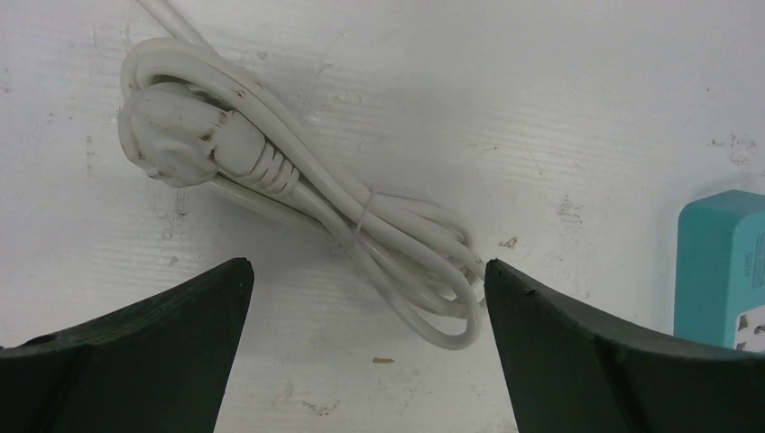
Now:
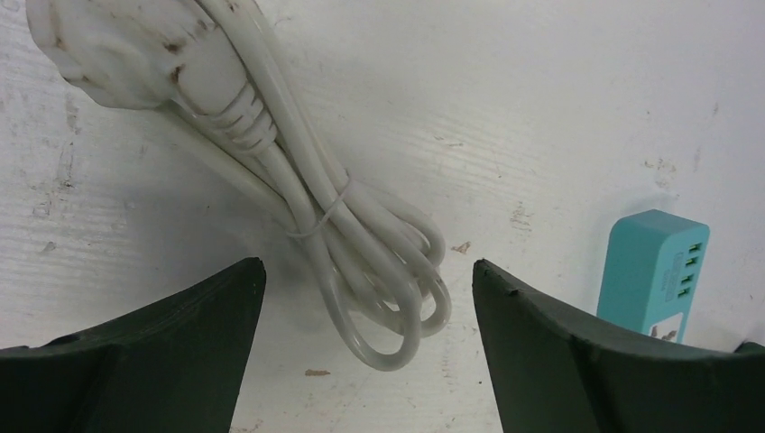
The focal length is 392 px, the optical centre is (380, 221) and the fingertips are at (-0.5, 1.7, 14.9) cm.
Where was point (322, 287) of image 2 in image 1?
[374, 286]
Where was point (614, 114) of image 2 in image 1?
[665, 97]
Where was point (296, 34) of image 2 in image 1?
[337, 77]
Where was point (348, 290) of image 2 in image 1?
[398, 285]
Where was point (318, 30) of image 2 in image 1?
[355, 69]
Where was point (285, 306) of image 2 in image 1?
[350, 301]
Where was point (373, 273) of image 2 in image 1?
[417, 270]
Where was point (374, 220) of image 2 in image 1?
[405, 225]
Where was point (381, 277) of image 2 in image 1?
[426, 273]
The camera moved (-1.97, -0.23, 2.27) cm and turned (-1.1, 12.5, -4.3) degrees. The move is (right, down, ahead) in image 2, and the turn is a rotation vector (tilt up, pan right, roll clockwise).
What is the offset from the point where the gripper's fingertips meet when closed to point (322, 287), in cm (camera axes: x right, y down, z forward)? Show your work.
In image 1: (374, 286)
Lens distortion: small
Without the rotation = (374, 286) rotated by (1.1, -12.5, 4.3) degrees = (282, 276)
Shift in x = 282 - 322 = -40 px
Pixels from centre = 282 - 380 = -98 px
Depth = (focal length · move right - pixels from centre · move ahead) / shift = (392 · (-1.97) - (-98) · 2.27) / (-40) = (-772.24 - (-222.46)) / (-40) = -549.78 / (-40) = 13.7 cm
Right of the camera = (x - centre x) · depth / focal length = (322 - 380) · 13.7 / 392 = -2.0 cm
Down from the camera = (y - centre y) · depth / focal length = (287 - 221) · 13.7 / 392 = 2.3 cm
From the fingertips = (right, down, depth) - fingertips = (-2.0, 2.3, 13.7) - (-0.5, 1.7, 14.9) = (-1.5, 0.6, -1.2) cm
Between the fingers? yes
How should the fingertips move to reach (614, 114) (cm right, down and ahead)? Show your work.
In image 1: (665, 97)
Lens distortion: small
Without the rotation = (665, 97) rotated by (1.1, -12.5, 4.3) degrees = (559, 120)
Shift in x = 559 - 614 = -55 px
Pixels from centre = 559 - 380 = 179 px
Depth = (focal length · move right - pixels from centre · move ahead) / shift = (392 · (-1.97) - 179 · 2.27) / (-55) = (-772.24 - 406.33) / (-55) = -1178.57 / (-55) = 21.4 cm
Right of the camera ≈ 12.9 cm
Down from the camera ≈ -6.0 cm
From the fingertips = (right, down, depth) - fingertips = (12.9, -6.0, 21.4) - (-0.5, 1.7, 14.9) = (13.4, -7.7, 6.5) cm
Between the fingers? no
